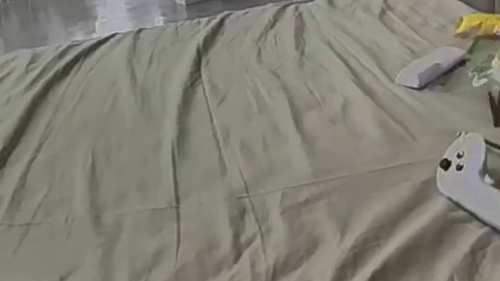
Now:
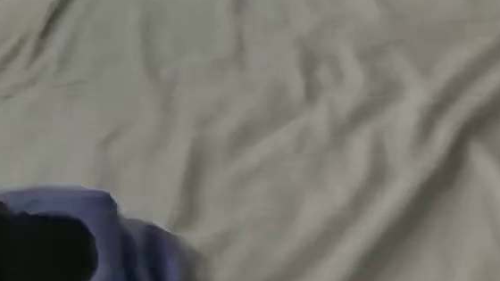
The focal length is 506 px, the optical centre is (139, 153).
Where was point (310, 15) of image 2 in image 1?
[244, 164]
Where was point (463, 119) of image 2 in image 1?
[373, 272]
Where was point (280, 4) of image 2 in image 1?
[218, 152]
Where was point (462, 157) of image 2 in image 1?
out of view
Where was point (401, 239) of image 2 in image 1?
out of view
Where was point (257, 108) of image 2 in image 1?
[188, 260]
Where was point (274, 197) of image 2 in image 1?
out of view
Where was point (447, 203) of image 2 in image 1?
out of view
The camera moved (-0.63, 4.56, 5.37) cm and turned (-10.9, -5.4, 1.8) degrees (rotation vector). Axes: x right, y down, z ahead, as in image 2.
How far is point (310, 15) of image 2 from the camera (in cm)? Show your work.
Same point in image 1: (244, 164)
Lens distortion: too large to triangulate
Estimated depth ~ 49.6 cm
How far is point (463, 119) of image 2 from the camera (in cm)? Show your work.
Same point in image 1: (373, 272)
Lens distortion: too large to triangulate
Estimated depth ~ 32.2 cm
